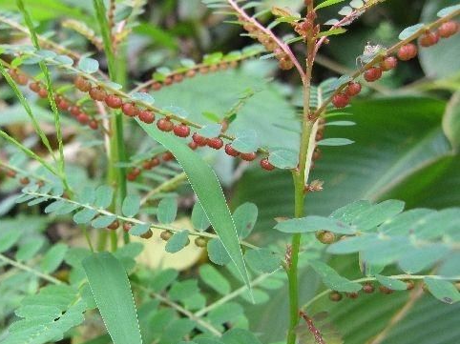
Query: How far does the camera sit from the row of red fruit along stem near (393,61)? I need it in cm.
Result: 16.4
